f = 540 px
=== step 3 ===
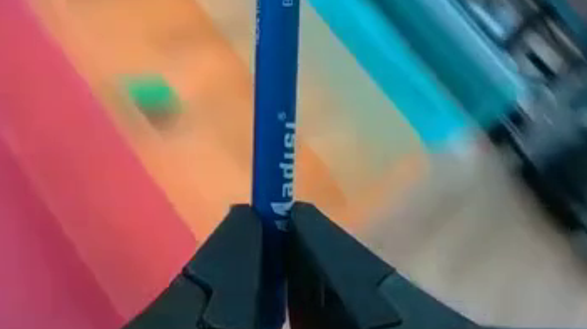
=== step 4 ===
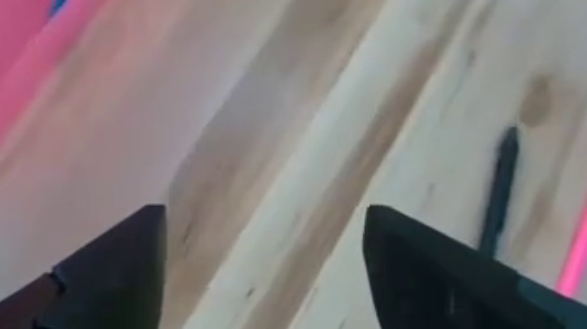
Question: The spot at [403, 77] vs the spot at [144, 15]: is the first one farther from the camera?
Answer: yes

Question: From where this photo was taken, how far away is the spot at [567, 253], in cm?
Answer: roughly 32.6 centimeters

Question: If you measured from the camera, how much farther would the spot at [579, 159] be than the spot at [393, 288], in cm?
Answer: roughly 24.2 centimeters

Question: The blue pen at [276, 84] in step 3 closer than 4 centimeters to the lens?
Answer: no

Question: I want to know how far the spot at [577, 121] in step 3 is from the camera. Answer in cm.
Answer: roughly 61.8 centimeters

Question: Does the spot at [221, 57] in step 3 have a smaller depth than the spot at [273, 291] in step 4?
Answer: no

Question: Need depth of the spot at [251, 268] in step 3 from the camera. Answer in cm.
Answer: roughly 7.8 centimeters

